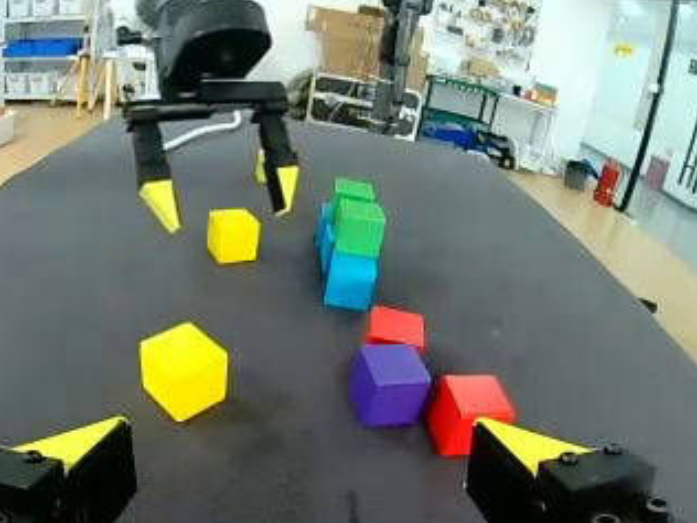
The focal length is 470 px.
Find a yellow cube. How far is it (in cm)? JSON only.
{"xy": [184, 365], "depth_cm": 19.7}
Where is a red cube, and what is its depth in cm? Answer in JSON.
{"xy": [464, 400], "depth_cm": 20.6}
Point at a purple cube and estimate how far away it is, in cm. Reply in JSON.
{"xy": [389, 382], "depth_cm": 21.0}
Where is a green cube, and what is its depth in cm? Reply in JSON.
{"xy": [360, 223], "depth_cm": 30.7}
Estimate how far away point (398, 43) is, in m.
2.513
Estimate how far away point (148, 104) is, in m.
0.322
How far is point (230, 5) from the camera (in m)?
0.283
